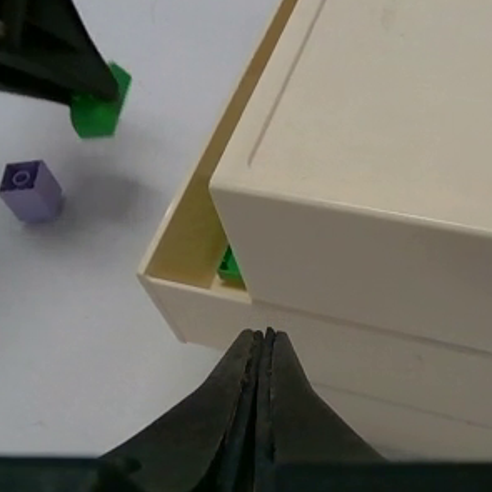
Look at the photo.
Q: Does the green lego @ (x=94, y=115) have to move left or right to be centred horizontally in the picture?
[A] left [B] right
A: B
Q: with the green lego @ (x=94, y=115) as reference, is the small purple lego @ (x=30, y=190) up or down in the image
[A] down [B] up
A: A
Q: Which horizontal direction must the small purple lego @ (x=30, y=190) itself travel to be centred in the picture?
[A] right [B] left
A: A
Q: Can you tell me if the small purple lego @ (x=30, y=190) is narrow enough for a gripper that opens to 2 cm?
[A] No [B] Yes
A: A
